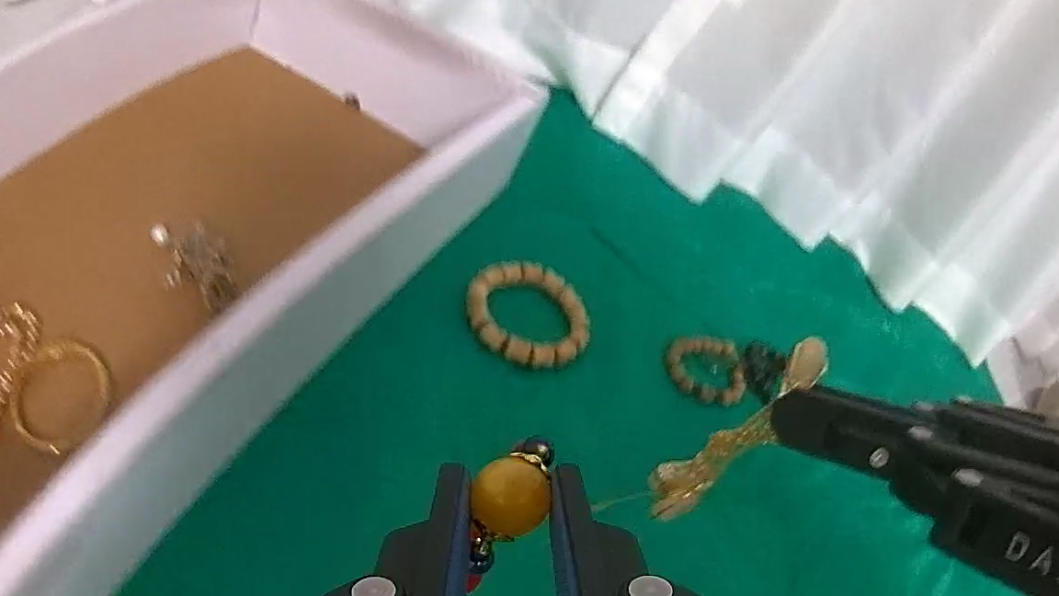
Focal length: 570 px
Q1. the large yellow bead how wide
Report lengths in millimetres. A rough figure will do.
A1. 18

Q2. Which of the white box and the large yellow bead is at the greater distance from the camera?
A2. white box

